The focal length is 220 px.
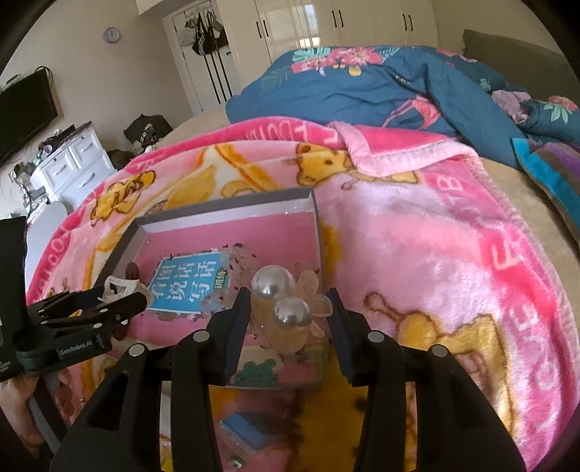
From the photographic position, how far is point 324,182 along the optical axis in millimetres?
326

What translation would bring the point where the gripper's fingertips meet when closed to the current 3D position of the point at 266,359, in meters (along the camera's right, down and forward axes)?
(-0.020, 0.067, 0.042)

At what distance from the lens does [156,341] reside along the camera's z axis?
0.194m

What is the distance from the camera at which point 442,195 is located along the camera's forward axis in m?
0.266

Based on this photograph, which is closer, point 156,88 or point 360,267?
point 360,267

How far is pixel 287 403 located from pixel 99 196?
692 mm

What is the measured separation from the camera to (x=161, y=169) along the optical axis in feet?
1.665

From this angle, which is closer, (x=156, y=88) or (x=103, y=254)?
(x=103, y=254)

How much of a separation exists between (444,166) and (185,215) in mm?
438

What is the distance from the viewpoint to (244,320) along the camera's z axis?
95mm

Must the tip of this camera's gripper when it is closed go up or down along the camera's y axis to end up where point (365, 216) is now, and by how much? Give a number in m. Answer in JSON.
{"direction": "up", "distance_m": 0.062}

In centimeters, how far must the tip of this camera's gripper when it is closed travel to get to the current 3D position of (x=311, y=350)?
7.4

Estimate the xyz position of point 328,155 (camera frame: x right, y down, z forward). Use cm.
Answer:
(6.8, -14.3, 35.9)

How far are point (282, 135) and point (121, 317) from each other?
1.345 ft

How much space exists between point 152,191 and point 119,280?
35.8 centimetres

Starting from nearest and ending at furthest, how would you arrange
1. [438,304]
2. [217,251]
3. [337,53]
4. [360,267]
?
[438,304], [360,267], [217,251], [337,53]

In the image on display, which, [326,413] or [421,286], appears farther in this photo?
[421,286]

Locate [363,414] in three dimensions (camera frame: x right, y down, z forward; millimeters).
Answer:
(58, 134, 124)

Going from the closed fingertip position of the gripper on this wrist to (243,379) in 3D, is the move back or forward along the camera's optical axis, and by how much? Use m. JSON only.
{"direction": "forward", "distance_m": 0.031}

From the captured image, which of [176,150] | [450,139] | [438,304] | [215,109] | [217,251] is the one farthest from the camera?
[215,109]

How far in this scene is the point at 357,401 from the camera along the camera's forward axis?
133 millimetres

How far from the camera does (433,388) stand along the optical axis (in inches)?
1.81

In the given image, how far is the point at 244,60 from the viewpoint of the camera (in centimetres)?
183.3

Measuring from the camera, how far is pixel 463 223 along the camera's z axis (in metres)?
0.198

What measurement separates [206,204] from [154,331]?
186 millimetres

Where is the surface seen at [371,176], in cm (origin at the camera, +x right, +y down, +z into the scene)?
(12.8, -9.6, 31.6)

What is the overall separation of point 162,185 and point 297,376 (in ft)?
1.635
